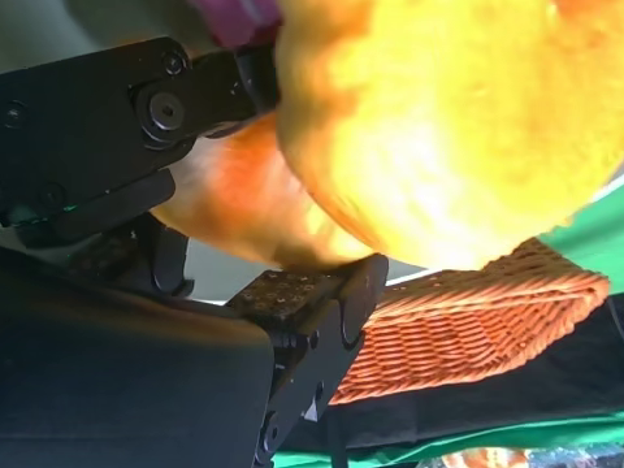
Prompt: distance from camera to point (524, 399) (millimeters)?
Response: 800

Prompt: distance from camera to point (438, 9) (millimeters)?
Response: 63

Prompt: distance from camera to point (239, 112) (millimeters)?
Response: 88

Prompt: distance from camera to point (596, 211) (millimeters)?
Response: 408

Prompt: distance from camera to point (151, 191) (millimeters)?
Response: 81

Prompt: distance from camera to point (464, 371) (millimeters)?
Response: 418

Prompt: How far is point (581, 290) from where the picture was taken (millimeters)?
Response: 277

